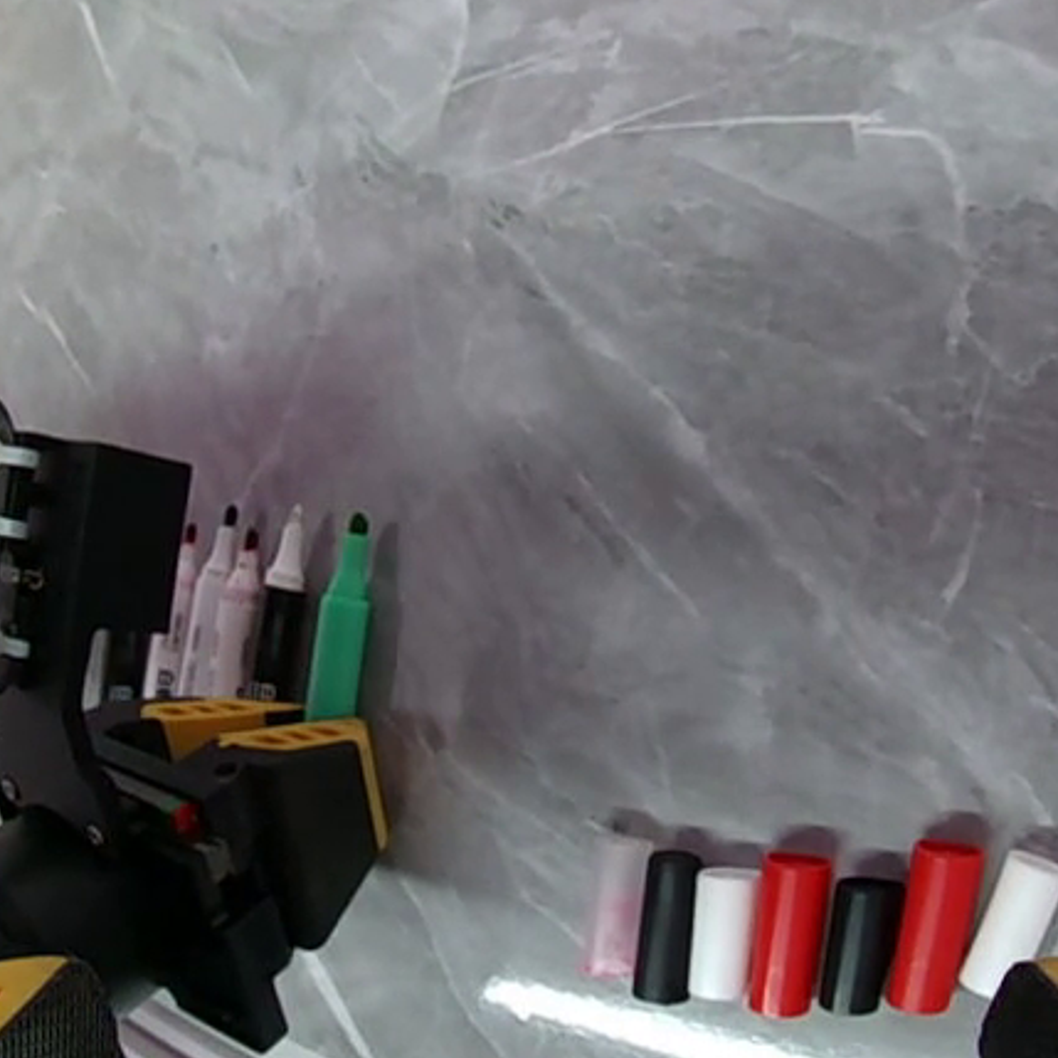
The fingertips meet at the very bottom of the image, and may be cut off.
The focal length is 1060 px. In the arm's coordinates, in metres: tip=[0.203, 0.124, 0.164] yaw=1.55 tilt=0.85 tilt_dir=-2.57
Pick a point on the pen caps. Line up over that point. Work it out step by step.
Pen caps: at (837, 923)
Going straight down, the gripper lands at: (918, 851)
Offset right in the image ≈ -0.019 m
Offset up in the image ≈ -0.017 m
Image right, in the arm's axes = (cos(yaw), sin(yaw)) = (cos(1.55), sin(1.55)) = (0.021, 1.000)
Image up, in the arm's axes = (-sin(yaw), cos(yaw)) = (-1.000, 0.021)
Move = offset right · image right + offset up · image up = -0.019 · (0.021, 1.000) + (-0.017) · (-1.000, 0.021) = (0.017, -0.019) m
Target = tip + move = (0.203, 0.124) + (0.017, -0.019) = (0.220, 0.105) m
Distance to move = √(0.017² + (-0.019)²) = 0.025 m
Lined up before the move (within 0.02 m)? 0.025 ≥ 0.02, so no
